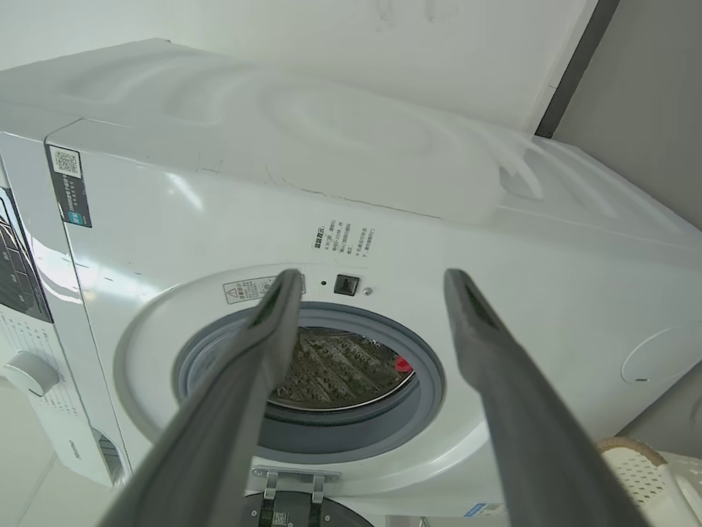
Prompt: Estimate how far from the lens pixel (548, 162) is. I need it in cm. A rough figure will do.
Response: Approx. 59 cm.

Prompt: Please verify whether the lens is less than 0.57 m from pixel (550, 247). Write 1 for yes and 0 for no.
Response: 1

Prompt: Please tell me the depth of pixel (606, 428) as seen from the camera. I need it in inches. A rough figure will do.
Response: Approx. 20 in.

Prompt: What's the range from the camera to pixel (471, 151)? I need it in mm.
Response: Approx. 525 mm.

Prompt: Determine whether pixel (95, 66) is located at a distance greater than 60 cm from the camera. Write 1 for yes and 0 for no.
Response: 0

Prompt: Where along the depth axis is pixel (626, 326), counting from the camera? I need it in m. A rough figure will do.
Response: Approx. 0.38 m.

